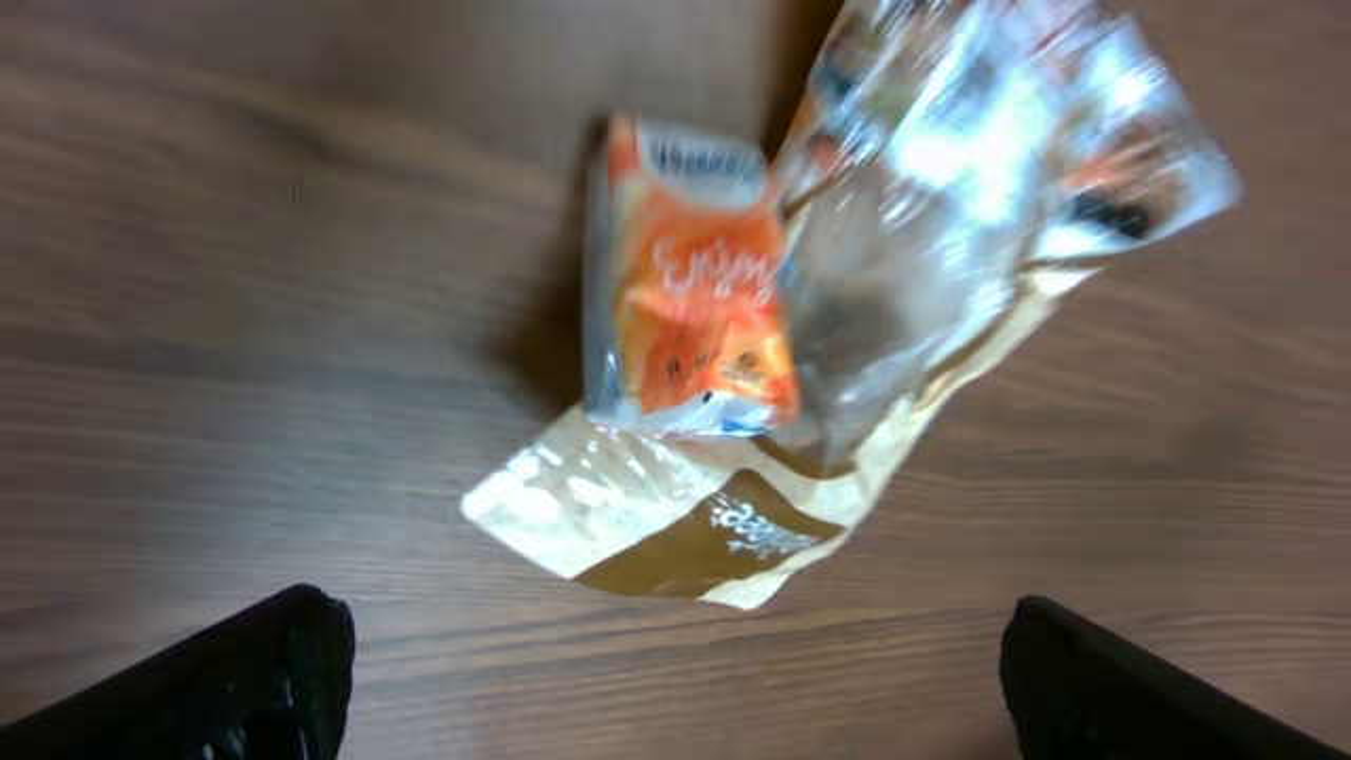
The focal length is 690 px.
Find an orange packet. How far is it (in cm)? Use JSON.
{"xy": [691, 296], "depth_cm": 16.0}
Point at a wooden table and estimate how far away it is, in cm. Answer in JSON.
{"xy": [233, 296], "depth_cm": 18.3}
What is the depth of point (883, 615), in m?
0.314
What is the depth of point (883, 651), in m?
0.326
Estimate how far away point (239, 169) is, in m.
0.171
